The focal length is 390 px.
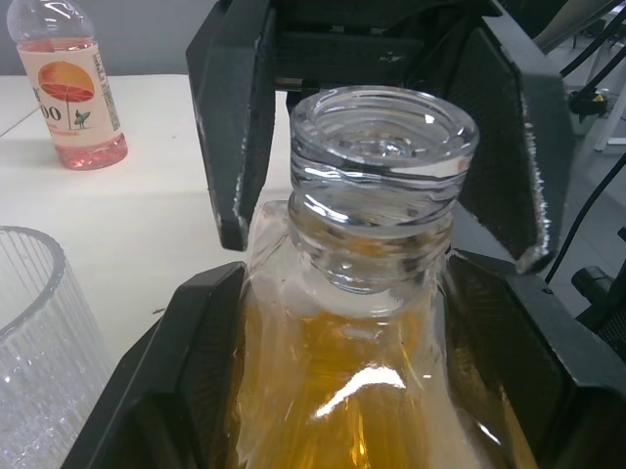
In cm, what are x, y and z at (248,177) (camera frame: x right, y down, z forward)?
(-1.1, -1.0, 6.6)

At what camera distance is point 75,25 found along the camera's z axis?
0.31 meters

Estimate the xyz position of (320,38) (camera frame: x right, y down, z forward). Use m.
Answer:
(0.002, -0.050, 0.096)

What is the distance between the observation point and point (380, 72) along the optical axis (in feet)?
0.34

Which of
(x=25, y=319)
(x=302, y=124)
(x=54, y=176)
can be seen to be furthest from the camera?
(x=54, y=176)

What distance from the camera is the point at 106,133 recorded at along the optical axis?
0.35m

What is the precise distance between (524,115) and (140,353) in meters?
0.08

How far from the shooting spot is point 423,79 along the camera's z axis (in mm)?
100

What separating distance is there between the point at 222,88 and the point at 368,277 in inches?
1.66

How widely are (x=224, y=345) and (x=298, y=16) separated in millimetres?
75

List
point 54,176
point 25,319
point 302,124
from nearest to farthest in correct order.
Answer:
point 302,124 → point 25,319 → point 54,176

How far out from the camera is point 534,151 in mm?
66

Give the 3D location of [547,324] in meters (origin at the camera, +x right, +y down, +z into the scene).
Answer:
(0.037, 0.014, 0.062)

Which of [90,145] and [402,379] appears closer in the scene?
[402,379]

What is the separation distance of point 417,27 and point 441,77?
0.01 metres

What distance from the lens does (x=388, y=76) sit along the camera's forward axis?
0.341 ft

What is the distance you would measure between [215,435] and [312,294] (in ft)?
0.10

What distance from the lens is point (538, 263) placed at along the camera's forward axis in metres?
0.06

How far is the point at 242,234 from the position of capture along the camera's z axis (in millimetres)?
64

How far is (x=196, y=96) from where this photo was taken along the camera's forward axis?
0.230ft

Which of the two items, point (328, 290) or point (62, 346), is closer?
point (328, 290)

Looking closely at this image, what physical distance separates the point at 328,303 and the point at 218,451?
32 millimetres

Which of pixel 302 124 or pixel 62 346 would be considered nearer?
pixel 302 124
